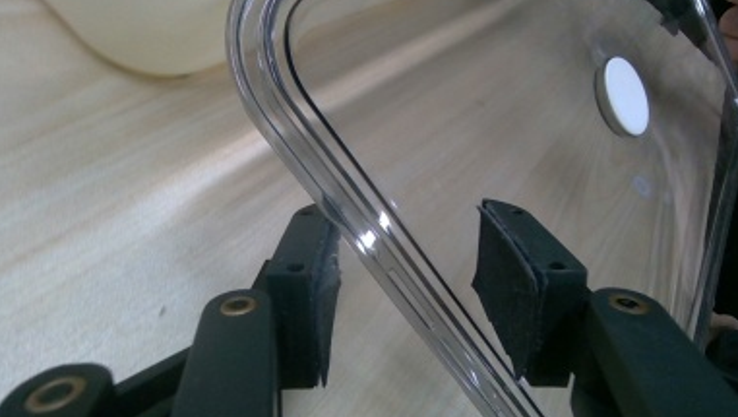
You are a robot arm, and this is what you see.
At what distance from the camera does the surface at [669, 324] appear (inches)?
2.5 in.
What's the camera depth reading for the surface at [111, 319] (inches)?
4.0 in.
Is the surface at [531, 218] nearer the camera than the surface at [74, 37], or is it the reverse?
The surface at [531, 218].
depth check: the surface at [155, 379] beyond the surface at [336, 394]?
No.
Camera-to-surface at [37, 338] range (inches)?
3.7 in.
